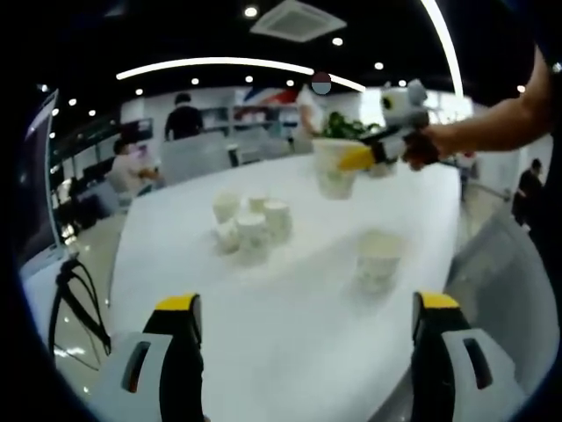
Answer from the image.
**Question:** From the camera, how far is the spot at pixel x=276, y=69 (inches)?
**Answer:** Approx. 185.3 in.

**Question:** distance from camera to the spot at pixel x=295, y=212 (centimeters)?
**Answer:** Approx. 53.4 cm.

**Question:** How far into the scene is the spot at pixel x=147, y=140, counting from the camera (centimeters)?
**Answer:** Approx. 200.7 cm.

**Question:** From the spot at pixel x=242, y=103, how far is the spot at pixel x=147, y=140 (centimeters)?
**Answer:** Approx. 349.8 cm.

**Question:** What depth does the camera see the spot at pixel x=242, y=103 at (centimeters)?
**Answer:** Approx. 466.8 cm.

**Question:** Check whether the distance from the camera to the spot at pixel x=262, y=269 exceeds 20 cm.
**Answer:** Yep.

